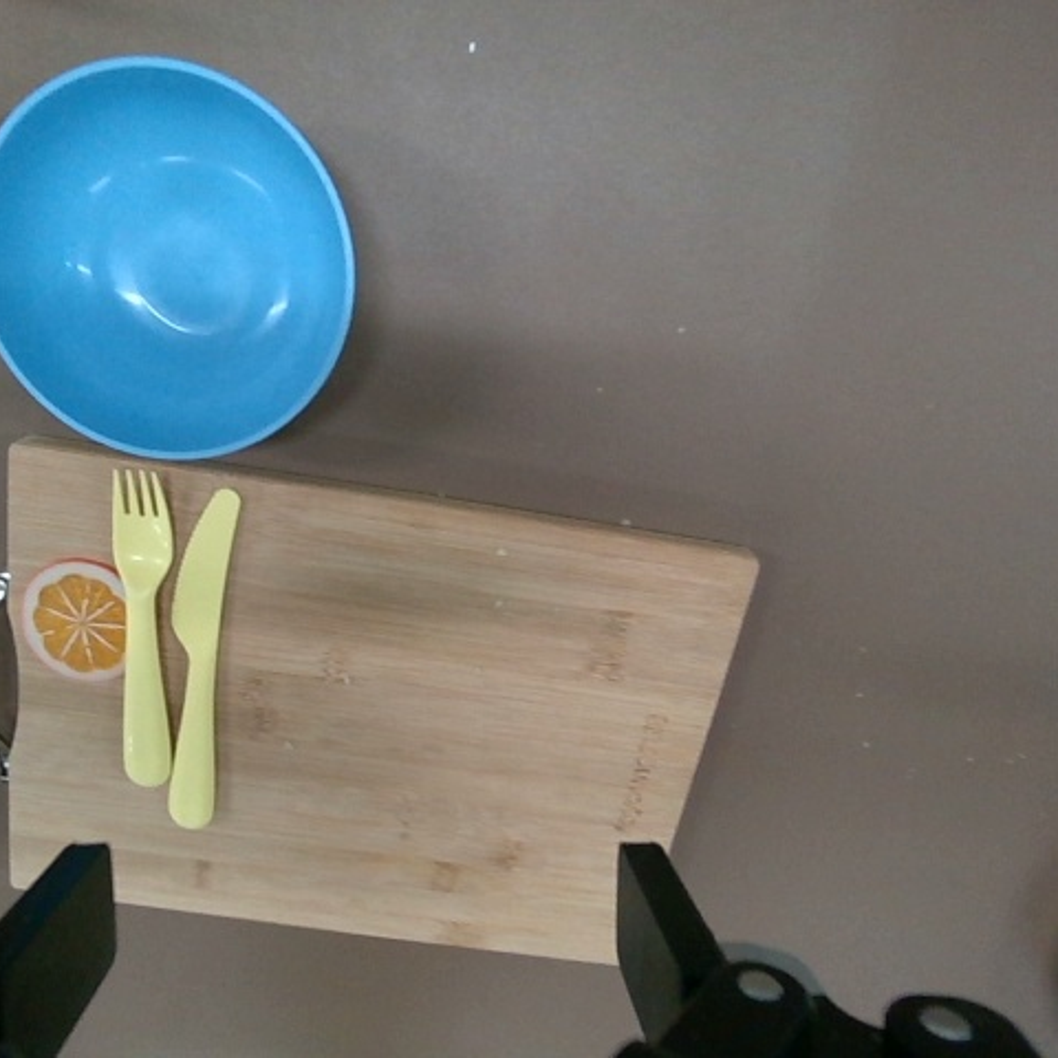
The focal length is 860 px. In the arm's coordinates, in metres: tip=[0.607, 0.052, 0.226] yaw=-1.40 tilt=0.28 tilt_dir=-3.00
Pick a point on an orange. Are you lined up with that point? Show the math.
Orange: pixel (73, 605)
Going straight down, the gripper lands at: (400, 499)
Offset right in the image ~ -0.146 m
Offset up in the image ~ -0.044 m
Image right, in the arm's axes = (cos(yaw), sin(yaw)) = (cos(-1.40), sin(-1.40)) = (0.170, -0.985)
Image up, in the arm's axes = (-sin(yaw), cos(yaw)) = (0.985, 0.170)
Move = offset right * image right + offset up * image up = -0.146 * (0.170, -0.985) + (-0.044) * (0.985, 0.170) = (-0.068, 0.136) m
Target = tip + move = (0.607, 0.052) + (-0.068, 0.136) = (0.539, 0.188) m
Distance to move = sqrt((-0.068)**2 + 0.136**2) = 0.152 m
Lined up (within 0.02 m)? 0.152 >= 0.02, so no
